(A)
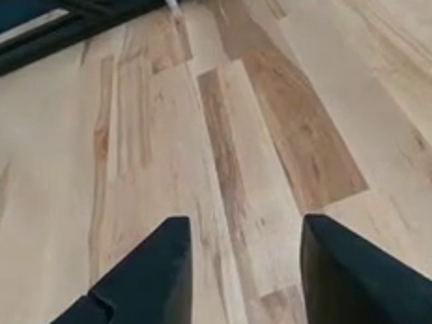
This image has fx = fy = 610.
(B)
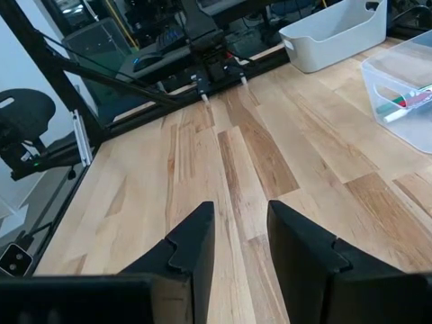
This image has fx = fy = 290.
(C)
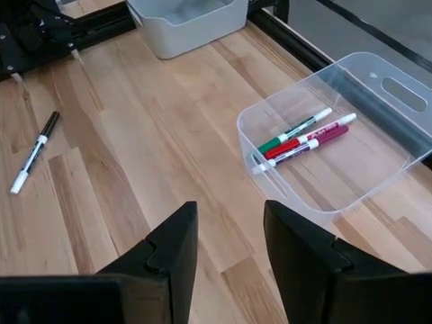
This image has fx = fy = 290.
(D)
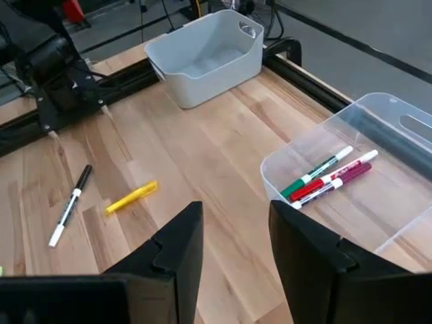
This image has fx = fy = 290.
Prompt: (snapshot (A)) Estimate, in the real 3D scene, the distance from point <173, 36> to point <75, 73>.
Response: 12.1 centimeters

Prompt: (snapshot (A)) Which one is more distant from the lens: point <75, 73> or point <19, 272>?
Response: point <75, 73>

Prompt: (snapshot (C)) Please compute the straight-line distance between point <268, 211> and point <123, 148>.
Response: 33.8 centimeters

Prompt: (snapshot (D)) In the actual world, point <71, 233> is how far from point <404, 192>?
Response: 44.0 centimeters

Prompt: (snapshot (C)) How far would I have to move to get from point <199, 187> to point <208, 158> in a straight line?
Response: 4.5 centimeters

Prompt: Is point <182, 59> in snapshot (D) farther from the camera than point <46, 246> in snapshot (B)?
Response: yes

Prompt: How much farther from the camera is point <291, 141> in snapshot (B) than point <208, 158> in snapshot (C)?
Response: 6.2 centimeters

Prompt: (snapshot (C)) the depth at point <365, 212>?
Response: 32.7 centimeters

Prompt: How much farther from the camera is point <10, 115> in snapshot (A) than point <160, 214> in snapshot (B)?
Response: 23.3 centimeters

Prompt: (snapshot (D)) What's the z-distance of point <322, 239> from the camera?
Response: 7.3 centimeters

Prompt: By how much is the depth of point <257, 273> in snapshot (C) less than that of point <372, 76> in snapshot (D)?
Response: 151.9 centimeters

